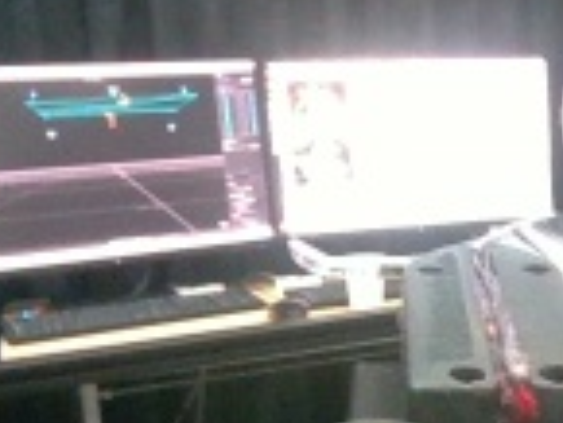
Query: How far is point (5,180) from me, looking through this camera in meters?
Result: About 1.54 m.
Query: What's the spatial distance between point (5,180) and point (374,118) in meters?
Result: 0.71 m
Query: Measure point (262,87) to point (289,168), straight line. I need it in meters.
Result: Close to 0.16 m.
Query: Say how far point (188,168) is from point (219,289). I need it in meters.
Result: About 0.23 m.
Query: Camera-to-point (510,199) range in meters?
Result: 1.87 m or so.
